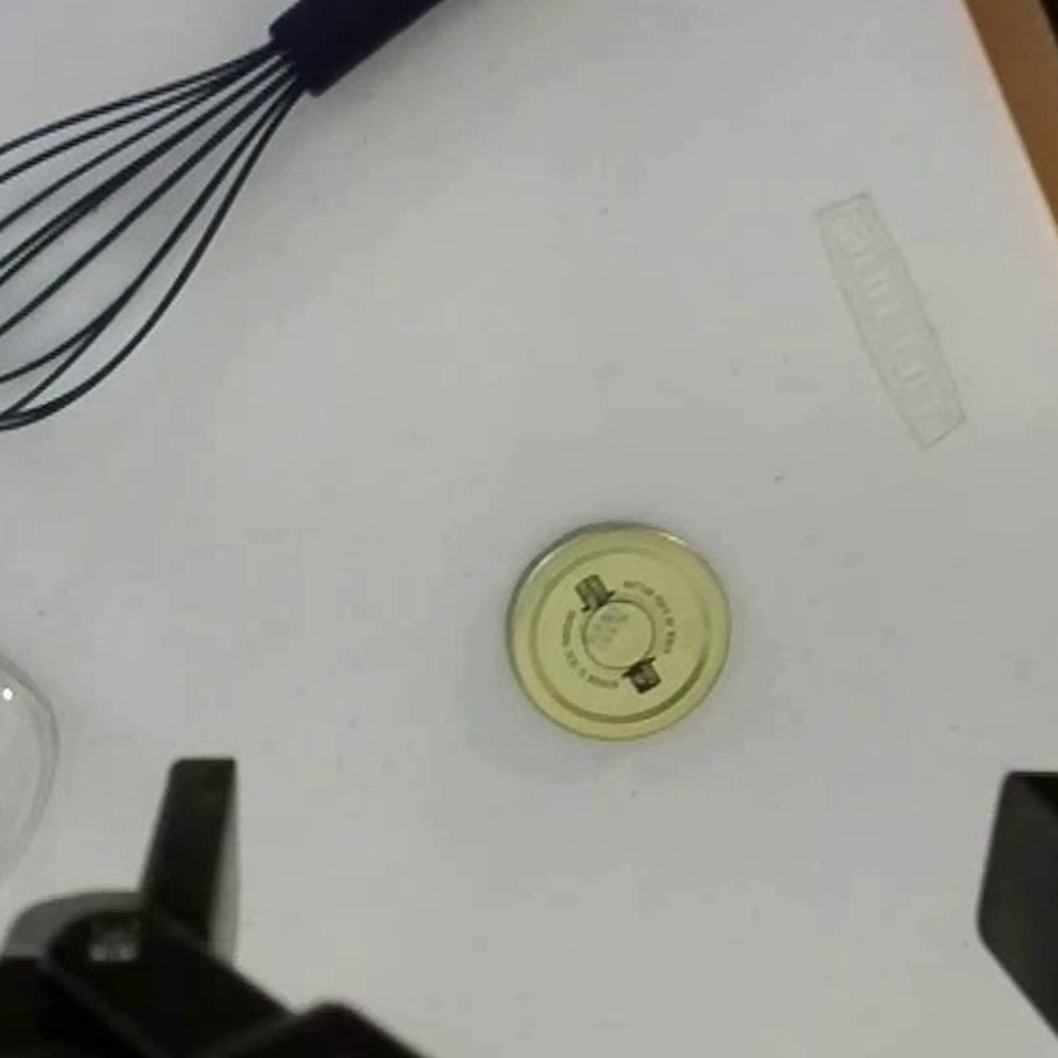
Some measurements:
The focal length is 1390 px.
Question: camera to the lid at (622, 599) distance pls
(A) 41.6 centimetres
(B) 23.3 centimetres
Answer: A

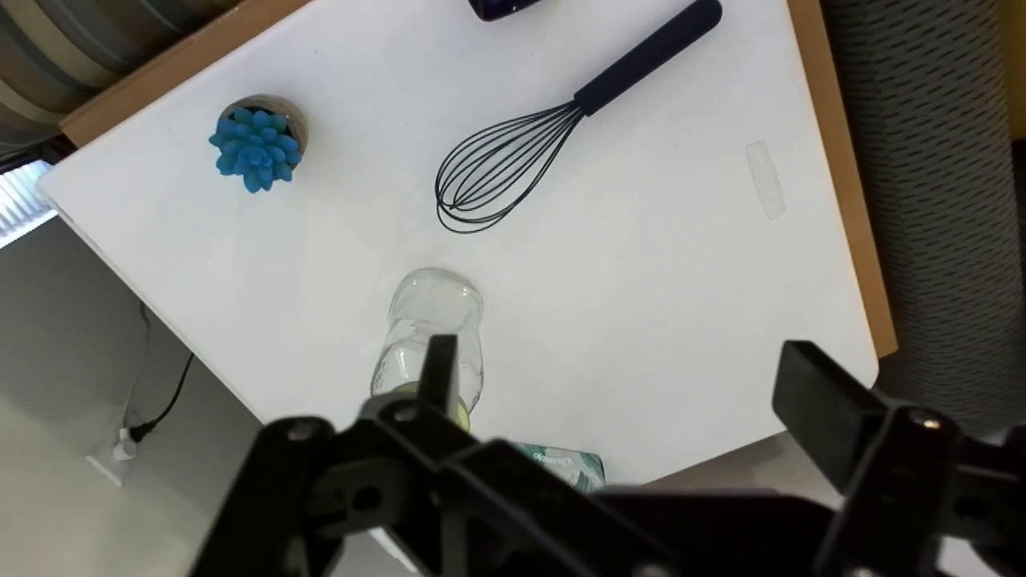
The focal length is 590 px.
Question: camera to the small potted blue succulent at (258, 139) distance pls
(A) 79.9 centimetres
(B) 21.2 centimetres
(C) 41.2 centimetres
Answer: C

